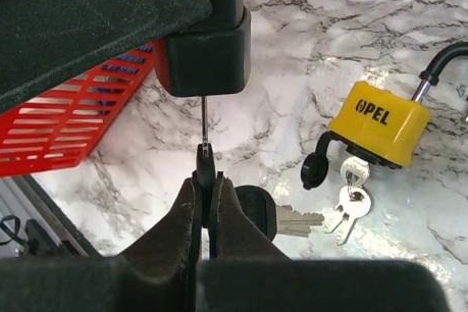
<question>Report the point-to-point distance between the padlock at pixel (380, 124) and the key at pixel (355, 169). Use m. A rough figure will do. Answer in a sentence.</question>
<answer>They're about 0.03 m apart.</answer>
<question>Find the distance between the padlock and the camera. Use m. A rough figure will do. Answer in a sentence.</question>
<answer>The camera is 0.22 m from the padlock.</answer>
